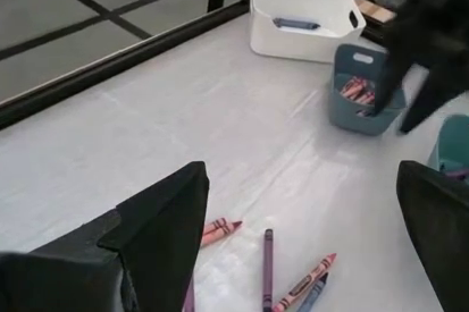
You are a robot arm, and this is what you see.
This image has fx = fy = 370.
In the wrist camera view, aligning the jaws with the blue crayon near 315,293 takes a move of 0.034 metres right and 0.229 metres down.
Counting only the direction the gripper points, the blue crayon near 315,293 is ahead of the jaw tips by 0.179 metres.
